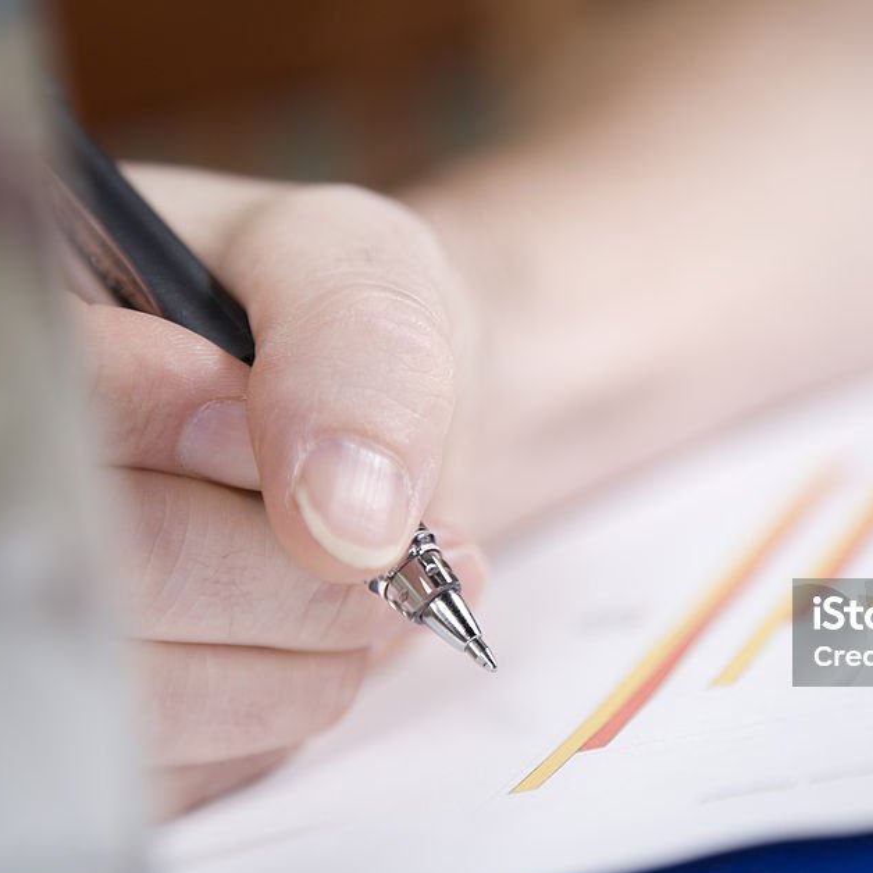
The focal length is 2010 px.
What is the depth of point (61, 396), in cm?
16.7
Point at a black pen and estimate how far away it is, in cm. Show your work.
Location: (227, 324)
Edges: (56, 111), (491, 670)
Span in pixels = sqrt((491 - 56)^2 + (670 - 111)^2) = 708 px
Actual span: about 7.8 cm
Distance = focal length * actual span / span in pixels = 2010 * 7.8 / 708 = 22.1 cm
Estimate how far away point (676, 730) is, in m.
0.229
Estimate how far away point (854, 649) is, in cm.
24.2
